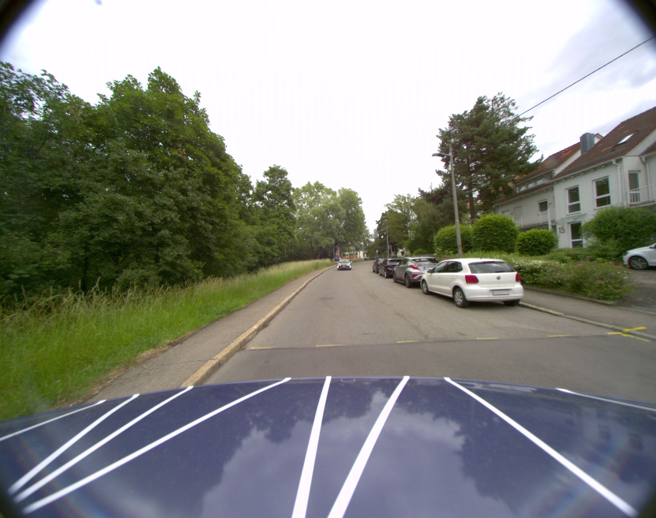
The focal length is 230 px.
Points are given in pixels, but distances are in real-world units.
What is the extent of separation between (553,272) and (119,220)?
12925 mm

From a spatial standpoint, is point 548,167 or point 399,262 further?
point 548,167

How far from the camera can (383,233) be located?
3115 inches

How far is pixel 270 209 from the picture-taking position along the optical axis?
27.8 m

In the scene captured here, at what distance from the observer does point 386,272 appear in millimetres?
12060

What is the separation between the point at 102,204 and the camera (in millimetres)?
6635

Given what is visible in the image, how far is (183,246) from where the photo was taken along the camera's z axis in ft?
30.1

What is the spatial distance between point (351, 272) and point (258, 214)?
16709 millimetres

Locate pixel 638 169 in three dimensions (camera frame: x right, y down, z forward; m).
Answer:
(19.99, -5.94, 14.91)

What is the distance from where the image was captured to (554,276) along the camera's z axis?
645 cm

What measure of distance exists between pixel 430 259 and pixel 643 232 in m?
9.23

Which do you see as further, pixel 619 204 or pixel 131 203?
pixel 619 204

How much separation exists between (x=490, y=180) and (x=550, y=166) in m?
4.37

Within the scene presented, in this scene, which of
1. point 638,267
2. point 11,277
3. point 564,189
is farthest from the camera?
point 564,189

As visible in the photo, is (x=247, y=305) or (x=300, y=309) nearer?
(x=300, y=309)

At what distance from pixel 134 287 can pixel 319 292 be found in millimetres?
7260

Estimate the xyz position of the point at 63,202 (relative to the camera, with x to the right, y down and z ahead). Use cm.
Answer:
(-821, -182, 711)

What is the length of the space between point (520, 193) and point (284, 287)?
85.9 ft

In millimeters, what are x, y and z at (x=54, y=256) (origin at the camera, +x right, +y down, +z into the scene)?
(-7479, -137, 6270)

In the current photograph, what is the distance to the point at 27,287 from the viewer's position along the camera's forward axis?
6.04 m

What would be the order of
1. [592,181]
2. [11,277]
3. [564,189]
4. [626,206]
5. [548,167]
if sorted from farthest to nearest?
[548,167]
[564,189]
[592,181]
[626,206]
[11,277]

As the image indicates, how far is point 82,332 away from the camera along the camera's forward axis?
4.46m

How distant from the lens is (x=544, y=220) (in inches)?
533
